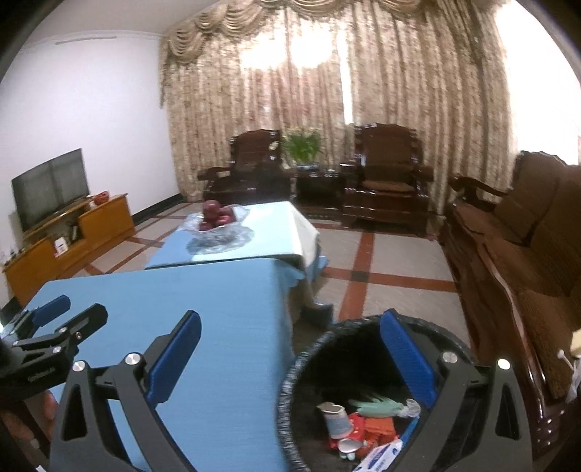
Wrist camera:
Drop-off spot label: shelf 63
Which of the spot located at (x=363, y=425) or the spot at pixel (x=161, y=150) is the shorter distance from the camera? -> spot located at (x=363, y=425)
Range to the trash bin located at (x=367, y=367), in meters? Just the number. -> 0.38
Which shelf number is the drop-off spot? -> shelf 63
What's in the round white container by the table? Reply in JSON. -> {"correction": "The round container by the table is black, not white.", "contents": "assorted items, including some red, green and white ones"}
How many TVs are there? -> one TV
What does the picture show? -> A living room with a cloth-covered table, dark wooden seats, patterned curtains, a TV on a cabinet, and a round black container holding assorted items, with blue-and-black gripper fingers in front.
